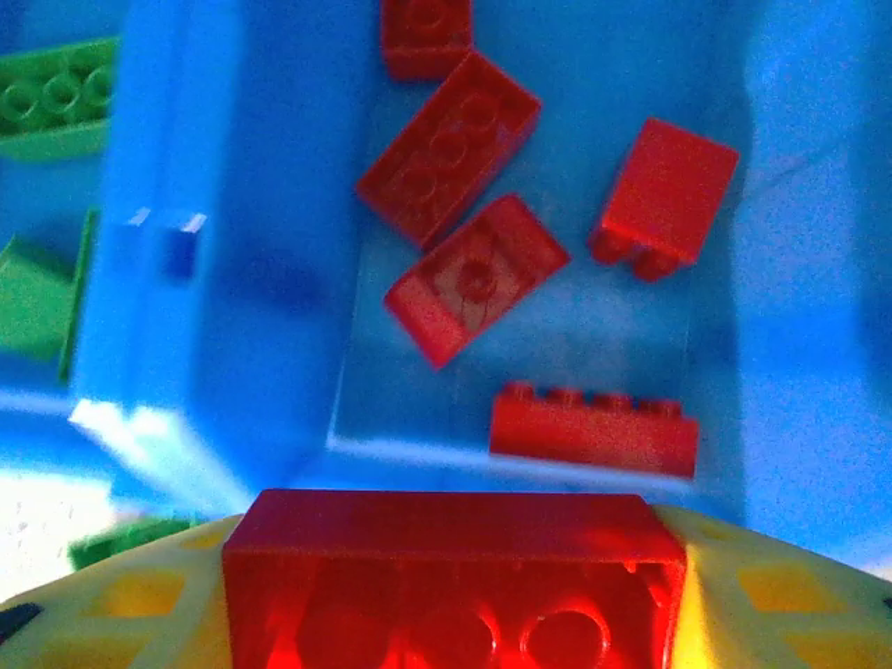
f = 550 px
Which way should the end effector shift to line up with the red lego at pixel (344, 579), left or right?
The lateral correction needed for the red lego at pixel (344, 579) is to the left.
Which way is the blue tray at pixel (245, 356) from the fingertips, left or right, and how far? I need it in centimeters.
Seen from the wrist camera, the blue tray at pixel (245, 356) is offset from the fingertips by 4.7 cm left.
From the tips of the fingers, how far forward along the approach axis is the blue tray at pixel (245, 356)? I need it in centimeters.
The along-axis distance from the fingertips to the blue tray at pixel (245, 356) works out to 3.9 cm.
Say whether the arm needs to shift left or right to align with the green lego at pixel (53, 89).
To center on the green lego at pixel (53, 89), the arm must translate left.
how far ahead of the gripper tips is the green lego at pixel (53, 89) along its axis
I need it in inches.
Counting only the direction the gripper points, the green lego at pixel (53, 89) is ahead of the jaw tips by 5.8 in.
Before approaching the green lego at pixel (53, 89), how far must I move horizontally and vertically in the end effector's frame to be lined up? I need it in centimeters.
To line the gripper up with the green lego at pixel (53, 89) in its own frame, it should move 14.5 cm left and 6.7 cm up.
